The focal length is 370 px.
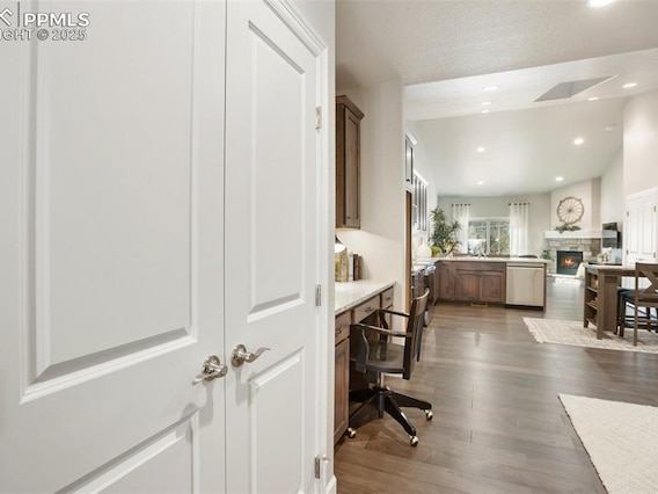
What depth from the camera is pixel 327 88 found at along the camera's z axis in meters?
1.66

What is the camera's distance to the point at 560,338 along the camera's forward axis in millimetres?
4818

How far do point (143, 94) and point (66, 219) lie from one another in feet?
1.06

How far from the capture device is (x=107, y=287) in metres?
0.71

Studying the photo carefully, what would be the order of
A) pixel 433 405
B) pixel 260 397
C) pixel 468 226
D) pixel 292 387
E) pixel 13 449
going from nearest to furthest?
pixel 13 449
pixel 260 397
pixel 292 387
pixel 433 405
pixel 468 226

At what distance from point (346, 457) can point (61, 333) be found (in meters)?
1.96

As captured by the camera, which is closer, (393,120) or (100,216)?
(100,216)

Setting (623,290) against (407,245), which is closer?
(407,245)

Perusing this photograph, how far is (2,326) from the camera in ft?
1.80

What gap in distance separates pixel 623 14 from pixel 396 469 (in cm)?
325

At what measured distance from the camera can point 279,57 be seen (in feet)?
4.30

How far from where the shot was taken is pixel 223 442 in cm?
102

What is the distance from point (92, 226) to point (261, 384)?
76cm

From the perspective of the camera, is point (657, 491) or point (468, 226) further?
point (468, 226)

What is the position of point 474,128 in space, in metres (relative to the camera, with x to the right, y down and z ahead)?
(3.05, -2.50, 7.86)

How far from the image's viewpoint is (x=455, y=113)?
5.87 meters

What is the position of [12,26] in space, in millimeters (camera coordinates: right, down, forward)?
(-500, -348, 560)

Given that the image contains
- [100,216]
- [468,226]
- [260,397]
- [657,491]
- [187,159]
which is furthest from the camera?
[468,226]

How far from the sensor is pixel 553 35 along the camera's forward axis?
9.01ft

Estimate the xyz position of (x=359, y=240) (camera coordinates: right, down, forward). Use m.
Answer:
(0.30, -0.06, 3.62)

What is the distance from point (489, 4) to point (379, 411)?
2760 mm

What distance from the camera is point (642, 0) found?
241 cm

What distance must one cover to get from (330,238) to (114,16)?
1.18 metres
